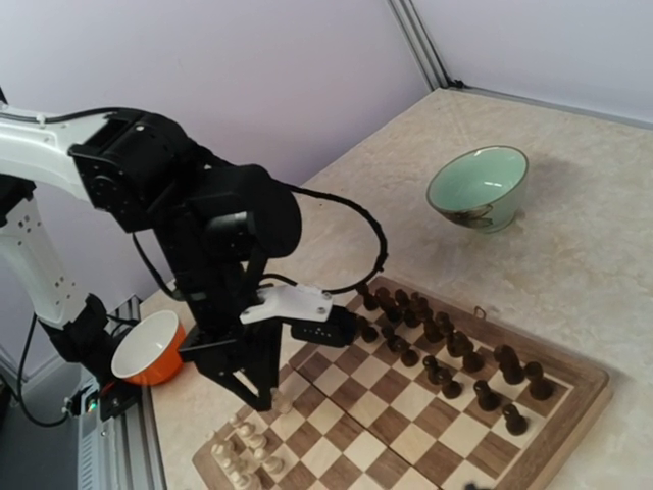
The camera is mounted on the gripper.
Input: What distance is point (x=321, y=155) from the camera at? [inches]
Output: 39.7 inches
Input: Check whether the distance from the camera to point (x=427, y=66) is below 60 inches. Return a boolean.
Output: true
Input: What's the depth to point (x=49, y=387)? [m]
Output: 0.853 meters
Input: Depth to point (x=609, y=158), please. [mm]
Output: 570 millimeters
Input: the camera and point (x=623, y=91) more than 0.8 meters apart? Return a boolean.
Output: false
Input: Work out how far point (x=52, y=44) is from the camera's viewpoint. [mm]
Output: 751 millimeters
